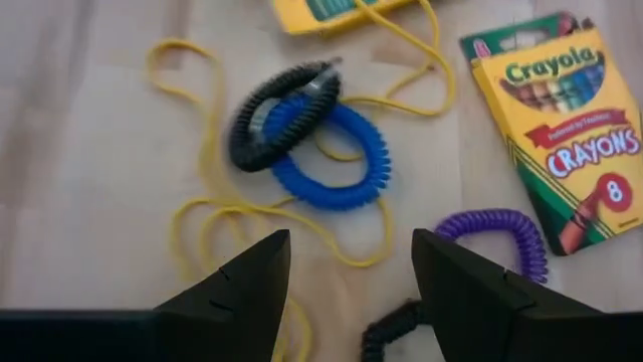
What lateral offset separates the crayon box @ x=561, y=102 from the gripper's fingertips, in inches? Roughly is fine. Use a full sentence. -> Lining my fingers up with the crayon box @ x=561, y=102 takes a sideways move of 4 in to the right.
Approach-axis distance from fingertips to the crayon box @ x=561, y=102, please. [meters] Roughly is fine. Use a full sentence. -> In the gripper's forward direction, the gap from the tips to the crayon box @ x=561, y=102 measures 0.06 m.
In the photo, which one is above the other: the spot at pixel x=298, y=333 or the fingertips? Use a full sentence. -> The fingertips appear above the spot at pixel x=298, y=333 in the photo.
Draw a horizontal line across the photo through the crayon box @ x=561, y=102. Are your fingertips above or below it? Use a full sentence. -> The fingertips appear below the crayon box @ x=561, y=102 in the photo.
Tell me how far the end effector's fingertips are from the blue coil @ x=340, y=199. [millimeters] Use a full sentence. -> From the end effector fingertips to the blue coil @ x=340, y=199 it is 26 mm.
